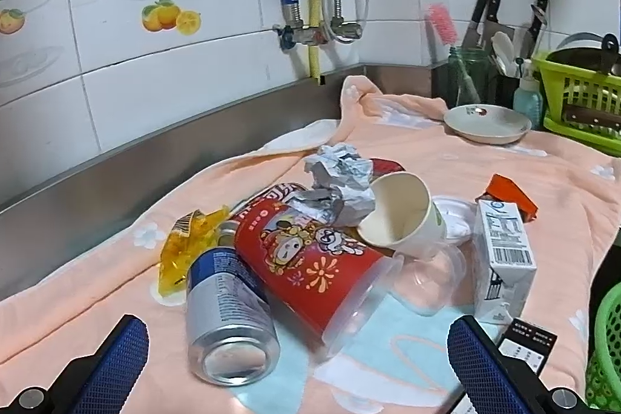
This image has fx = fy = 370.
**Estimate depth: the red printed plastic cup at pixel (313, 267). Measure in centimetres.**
25.1 centimetres.

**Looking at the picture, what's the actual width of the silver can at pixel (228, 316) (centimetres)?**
6.2 centimetres.

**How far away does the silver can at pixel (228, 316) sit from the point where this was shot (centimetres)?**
23.9 centimetres.

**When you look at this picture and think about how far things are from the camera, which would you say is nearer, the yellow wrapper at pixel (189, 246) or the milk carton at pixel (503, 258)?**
The milk carton.

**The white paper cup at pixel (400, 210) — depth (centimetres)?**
32.6 centimetres.

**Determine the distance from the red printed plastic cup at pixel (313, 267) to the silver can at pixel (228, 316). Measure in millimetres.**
66 millimetres.

